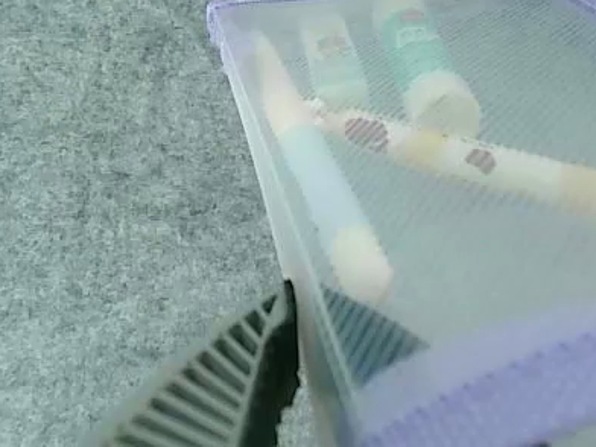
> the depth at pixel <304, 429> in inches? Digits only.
10.7
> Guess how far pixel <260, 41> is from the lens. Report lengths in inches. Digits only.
8.7
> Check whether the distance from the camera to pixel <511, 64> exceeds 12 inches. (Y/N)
N.
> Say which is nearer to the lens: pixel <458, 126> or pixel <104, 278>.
pixel <458, 126>
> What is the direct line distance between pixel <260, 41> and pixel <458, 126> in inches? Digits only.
3.0
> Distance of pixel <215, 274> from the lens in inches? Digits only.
10.5
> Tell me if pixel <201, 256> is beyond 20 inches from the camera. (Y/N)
N.
